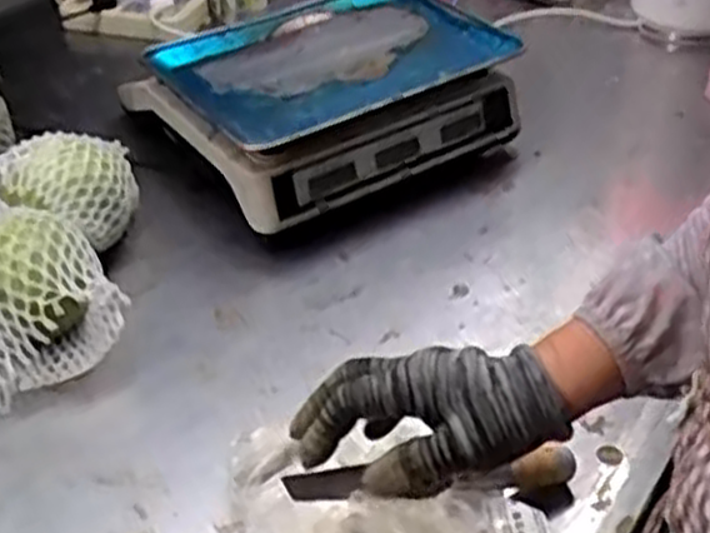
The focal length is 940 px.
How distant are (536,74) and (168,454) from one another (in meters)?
0.759

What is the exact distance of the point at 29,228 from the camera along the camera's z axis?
71.6 cm

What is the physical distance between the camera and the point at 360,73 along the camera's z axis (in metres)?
0.895

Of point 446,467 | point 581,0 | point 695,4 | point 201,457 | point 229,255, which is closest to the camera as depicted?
point 446,467

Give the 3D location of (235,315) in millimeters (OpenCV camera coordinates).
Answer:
(-99, 41, 779)

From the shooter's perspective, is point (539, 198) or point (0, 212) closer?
point (0, 212)

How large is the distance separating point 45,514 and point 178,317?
199 mm

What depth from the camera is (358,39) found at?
0.950 meters

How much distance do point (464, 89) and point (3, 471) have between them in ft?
1.710

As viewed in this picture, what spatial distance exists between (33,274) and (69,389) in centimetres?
9.1

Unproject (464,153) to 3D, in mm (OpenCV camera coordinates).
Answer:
(108, -112, 922)

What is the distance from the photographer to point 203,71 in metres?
0.908

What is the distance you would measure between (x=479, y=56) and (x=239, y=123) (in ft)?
0.812

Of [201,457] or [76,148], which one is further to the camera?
[76,148]

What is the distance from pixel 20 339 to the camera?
689 mm

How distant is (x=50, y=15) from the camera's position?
1411 mm

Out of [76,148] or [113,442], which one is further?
[76,148]

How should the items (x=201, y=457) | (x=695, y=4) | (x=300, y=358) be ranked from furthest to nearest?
1. (x=695, y=4)
2. (x=300, y=358)
3. (x=201, y=457)

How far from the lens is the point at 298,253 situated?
33.23 inches

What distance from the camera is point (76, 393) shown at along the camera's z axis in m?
0.713

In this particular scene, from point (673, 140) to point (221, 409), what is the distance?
626 millimetres

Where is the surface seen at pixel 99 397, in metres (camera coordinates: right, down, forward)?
(-0.193, 0.098, 0.714)

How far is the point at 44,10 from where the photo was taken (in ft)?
4.590
